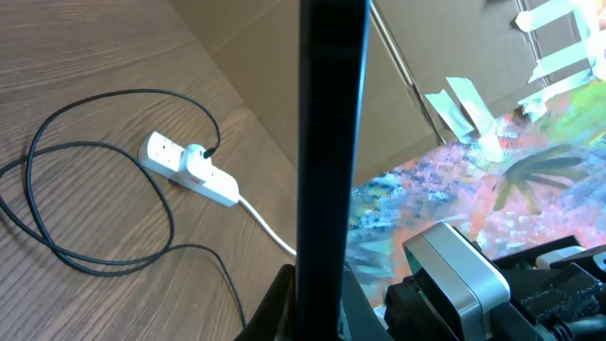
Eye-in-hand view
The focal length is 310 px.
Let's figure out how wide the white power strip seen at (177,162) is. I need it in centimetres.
7.0 centimetres
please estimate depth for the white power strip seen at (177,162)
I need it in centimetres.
51.1 centimetres
